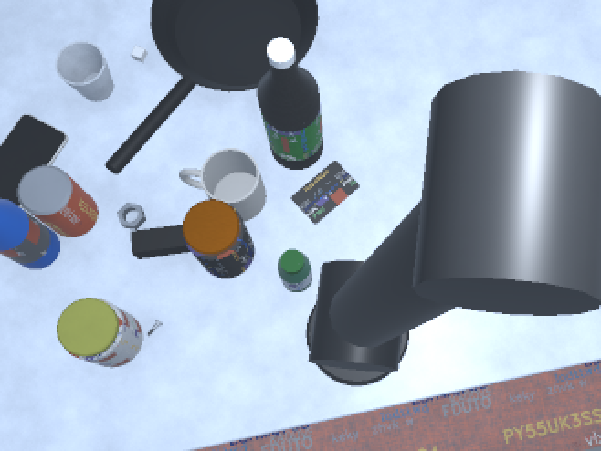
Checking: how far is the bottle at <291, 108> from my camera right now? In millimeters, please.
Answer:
1000 millimeters
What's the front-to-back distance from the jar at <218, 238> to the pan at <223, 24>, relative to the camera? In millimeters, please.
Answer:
230 millimeters
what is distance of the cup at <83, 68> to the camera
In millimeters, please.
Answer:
1227 millimeters
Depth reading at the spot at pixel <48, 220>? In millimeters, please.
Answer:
1095 millimeters
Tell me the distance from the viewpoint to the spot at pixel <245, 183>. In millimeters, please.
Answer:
1191 millimeters
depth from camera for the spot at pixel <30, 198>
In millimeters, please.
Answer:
1078 millimeters
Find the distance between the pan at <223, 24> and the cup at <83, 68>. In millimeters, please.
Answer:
210 millimeters
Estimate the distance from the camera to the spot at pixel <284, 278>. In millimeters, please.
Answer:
1078 millimeters
